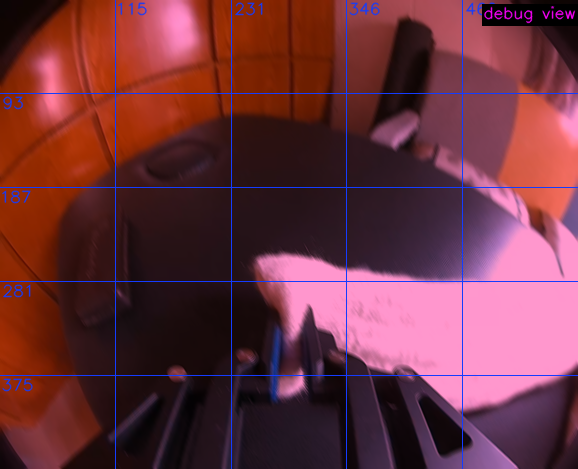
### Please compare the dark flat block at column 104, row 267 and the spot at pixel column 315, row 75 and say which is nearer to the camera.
The dark flat block at column 104, row 267

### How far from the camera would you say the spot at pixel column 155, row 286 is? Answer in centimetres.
Roughly 17.7 cm

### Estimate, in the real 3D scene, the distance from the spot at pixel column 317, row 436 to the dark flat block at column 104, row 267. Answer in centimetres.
Roughly 24.0 cm

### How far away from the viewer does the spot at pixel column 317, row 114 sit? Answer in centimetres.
Roughly 97.2 cm

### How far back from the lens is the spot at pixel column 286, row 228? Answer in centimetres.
Roughly 22.0 cm

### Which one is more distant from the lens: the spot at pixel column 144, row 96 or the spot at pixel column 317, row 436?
The spot at pixel column 144, row 96

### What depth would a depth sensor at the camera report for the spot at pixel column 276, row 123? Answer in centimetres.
Roughly 44.6 cm

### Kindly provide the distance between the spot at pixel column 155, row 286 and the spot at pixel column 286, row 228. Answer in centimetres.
Roughly 13.9 cm

